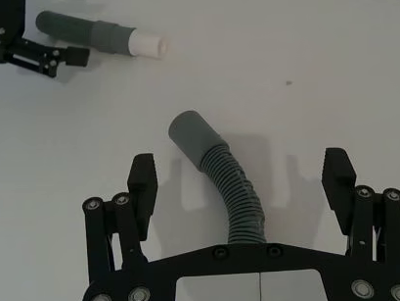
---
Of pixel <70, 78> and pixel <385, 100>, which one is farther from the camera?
Pixel <70, 78> is farther.

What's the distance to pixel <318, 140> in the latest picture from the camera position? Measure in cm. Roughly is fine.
Pixel <318, 140> in the latest picture sits about 29cm away.

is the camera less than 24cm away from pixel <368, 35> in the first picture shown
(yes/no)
No

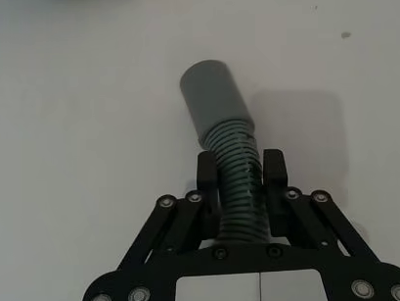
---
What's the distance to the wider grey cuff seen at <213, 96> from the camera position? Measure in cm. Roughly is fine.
Depth: 19cm.

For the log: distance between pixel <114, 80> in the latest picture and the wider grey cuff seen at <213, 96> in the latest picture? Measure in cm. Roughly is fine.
Roughly 8cm.

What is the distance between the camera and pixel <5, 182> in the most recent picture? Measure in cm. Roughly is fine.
Roughly 23cm.

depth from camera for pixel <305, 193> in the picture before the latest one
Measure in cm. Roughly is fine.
The camera is 27cm from pixel <305, 193> in the picture before the latest one.

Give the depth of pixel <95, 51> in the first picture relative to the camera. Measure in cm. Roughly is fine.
That's 37cm.

